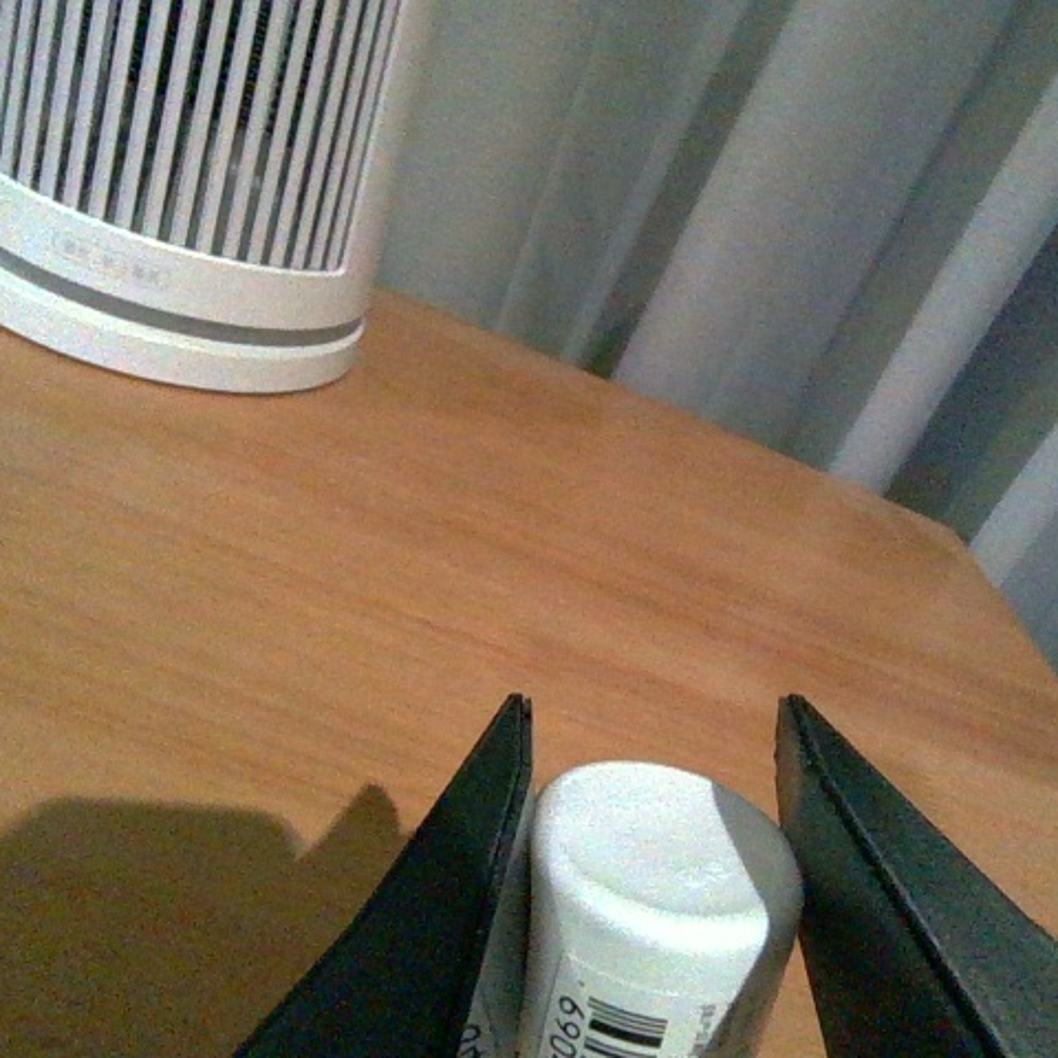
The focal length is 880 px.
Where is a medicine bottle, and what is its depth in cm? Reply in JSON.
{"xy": [655, 884], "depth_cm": 7.9}
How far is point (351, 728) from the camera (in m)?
0.17
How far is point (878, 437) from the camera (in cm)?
46.1
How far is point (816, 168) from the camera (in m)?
0.42
